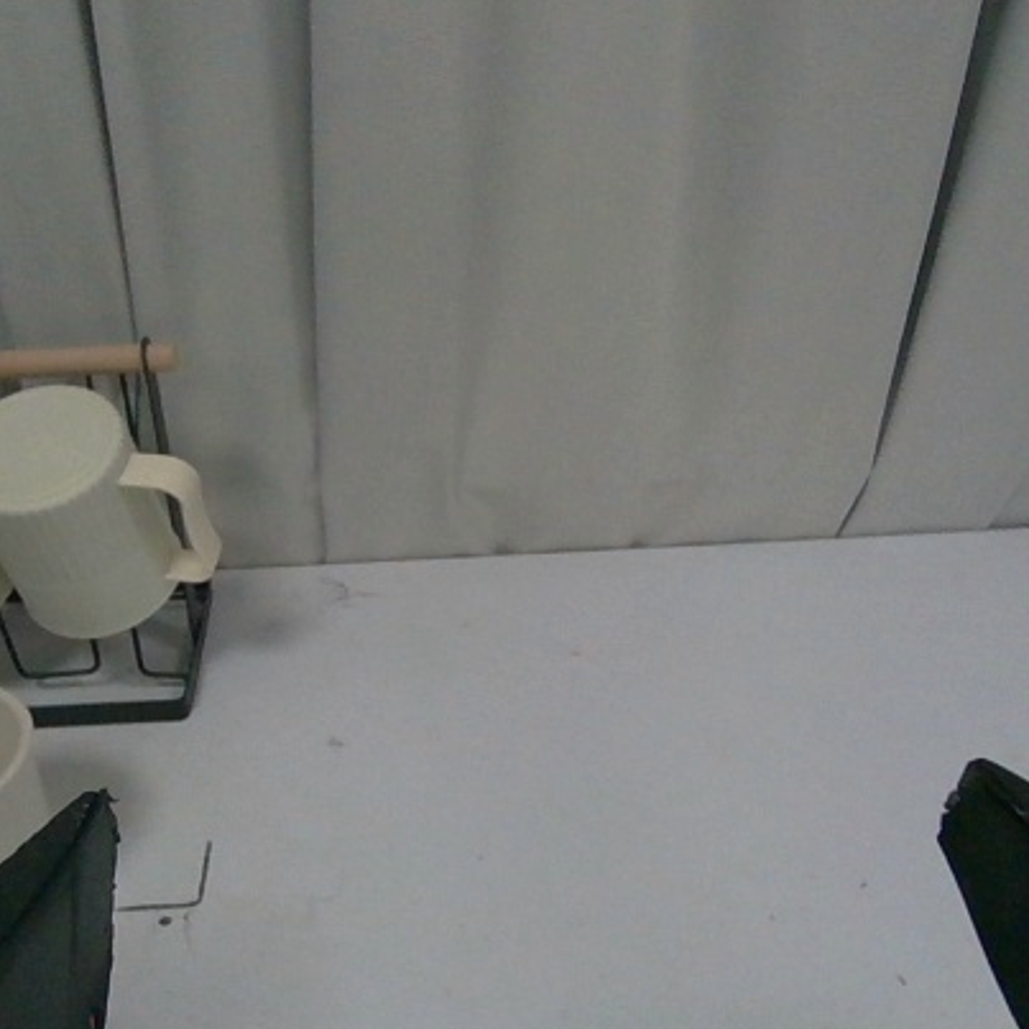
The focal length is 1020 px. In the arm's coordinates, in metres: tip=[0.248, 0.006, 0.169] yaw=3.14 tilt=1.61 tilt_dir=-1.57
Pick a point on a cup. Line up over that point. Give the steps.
Cup: pixel (67, 504)
Where the gripper would land: below the image
Error right in the image: about -0.152 m
Error up in the image: about 0.305 m
Image right, in the arm's axes = (cos(yaw), sin(yaw)) = (cos(3.14), sin(3.14)) = (-1.000, 0.002)
Image up, in the arm's axes = (-sin(yaw), cos(yaw)) = (-0.002, -1.000)
Move = error right * image right + error up * image up = -0.152 * (-1.000, 0.002) + 0.305 * (-0.002, -1.000) = (0.151, -0.305) m
New position = tip + move = (0.248, 0.006) + (0.151, -0.305) = (0.399, -0.299) m
Distance to move = sqrt(0.151^2 + (-0.305)^2) = 0.340 m
Lined up before moving (within 0.02 m)? 0.340 >= 0.02, so no
